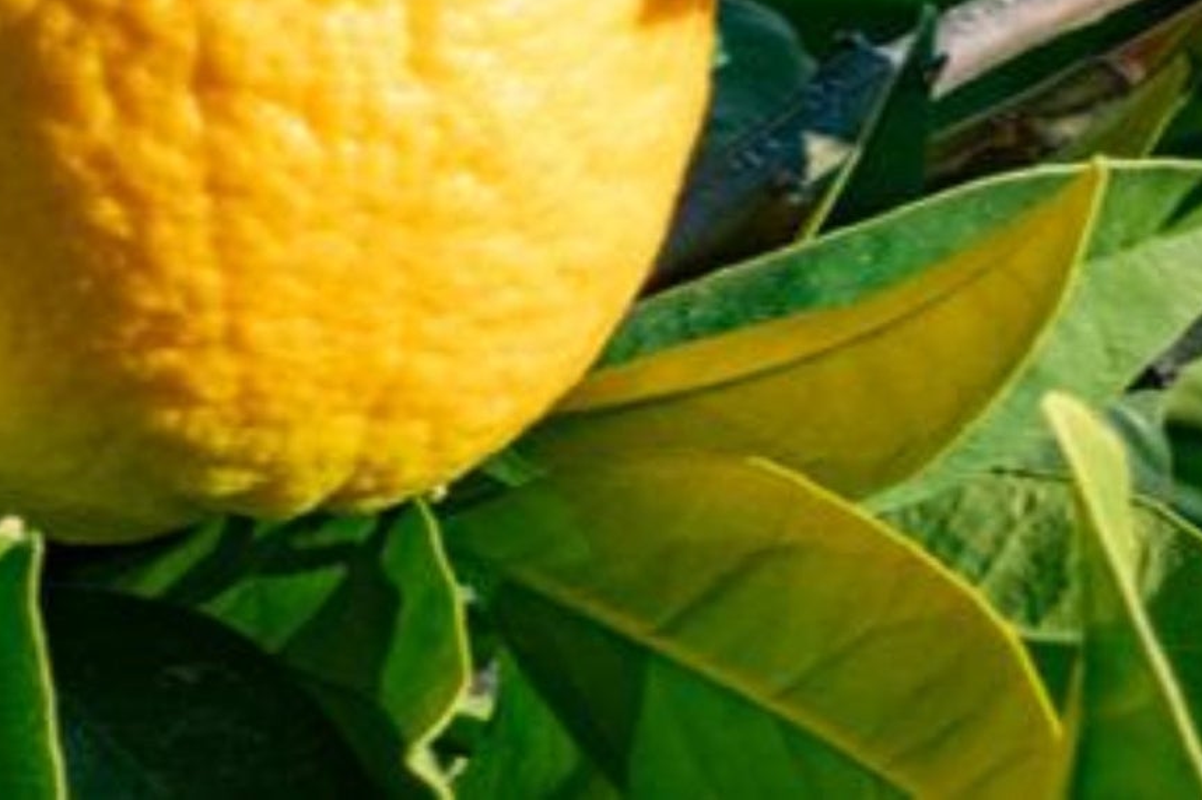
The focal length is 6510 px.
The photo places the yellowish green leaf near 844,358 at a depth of 511 mm.
